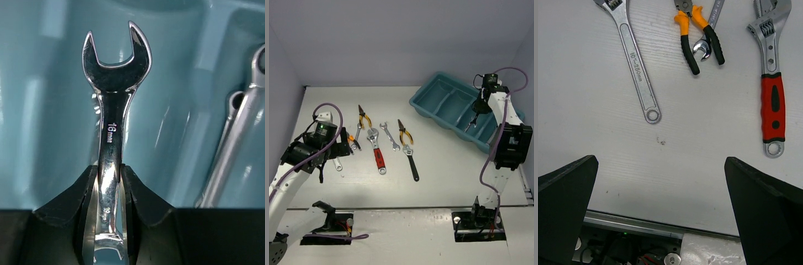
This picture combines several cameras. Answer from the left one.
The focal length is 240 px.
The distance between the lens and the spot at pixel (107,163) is 129 mm.
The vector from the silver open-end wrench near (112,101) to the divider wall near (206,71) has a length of 101 mm.
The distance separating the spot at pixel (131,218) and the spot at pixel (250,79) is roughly 206 mm.
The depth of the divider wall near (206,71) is 190 mm.
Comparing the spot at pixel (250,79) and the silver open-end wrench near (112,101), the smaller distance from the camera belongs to the silver open-end wrench near (112,101).
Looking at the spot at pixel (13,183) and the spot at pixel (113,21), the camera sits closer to the spot at pixel (113,21).
